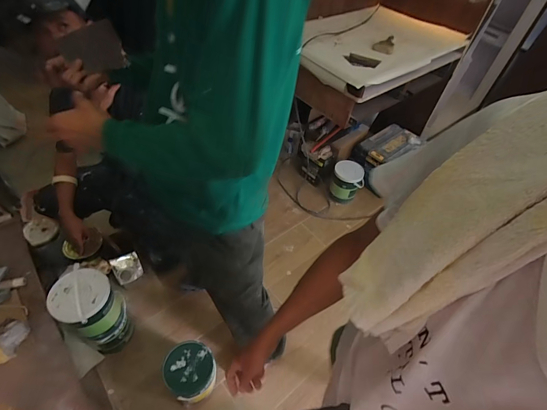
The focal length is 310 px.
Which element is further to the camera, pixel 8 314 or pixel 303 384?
pixel 303 384

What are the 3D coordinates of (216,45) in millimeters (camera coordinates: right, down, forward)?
(-119, -332, 638)

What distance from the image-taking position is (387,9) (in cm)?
201.0

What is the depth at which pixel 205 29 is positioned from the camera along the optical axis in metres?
0.611

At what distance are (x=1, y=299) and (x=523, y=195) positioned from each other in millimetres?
1304

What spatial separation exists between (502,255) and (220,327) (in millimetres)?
1311

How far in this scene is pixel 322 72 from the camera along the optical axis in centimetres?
137.9

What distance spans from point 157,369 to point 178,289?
35.1 cm

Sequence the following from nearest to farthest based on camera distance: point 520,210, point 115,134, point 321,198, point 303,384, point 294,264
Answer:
point 520,210
point 115,134
point 303,384
point 294,264
point 321,198

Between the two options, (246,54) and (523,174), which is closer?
(523,174)

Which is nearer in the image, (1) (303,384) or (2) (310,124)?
(1) (303,384)

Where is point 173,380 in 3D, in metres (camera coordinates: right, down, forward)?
(-0.337, 0.593, 1.039)

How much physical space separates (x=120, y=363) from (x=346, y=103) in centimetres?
145.8

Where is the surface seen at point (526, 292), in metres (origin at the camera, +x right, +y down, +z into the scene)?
(0.146, 0.051, 0.177)

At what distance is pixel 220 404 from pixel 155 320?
44.1 cm

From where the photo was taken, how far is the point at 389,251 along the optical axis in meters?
0.277

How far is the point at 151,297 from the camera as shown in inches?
56.77

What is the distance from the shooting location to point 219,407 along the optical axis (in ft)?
3.900

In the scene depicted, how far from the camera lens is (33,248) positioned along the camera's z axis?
52.29 inches

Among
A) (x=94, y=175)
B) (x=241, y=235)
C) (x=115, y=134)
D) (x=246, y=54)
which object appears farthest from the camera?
(x=94, y=175)

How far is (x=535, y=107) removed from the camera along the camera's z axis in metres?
0.195

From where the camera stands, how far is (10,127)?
6.905 ft

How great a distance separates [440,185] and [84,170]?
148.5cm
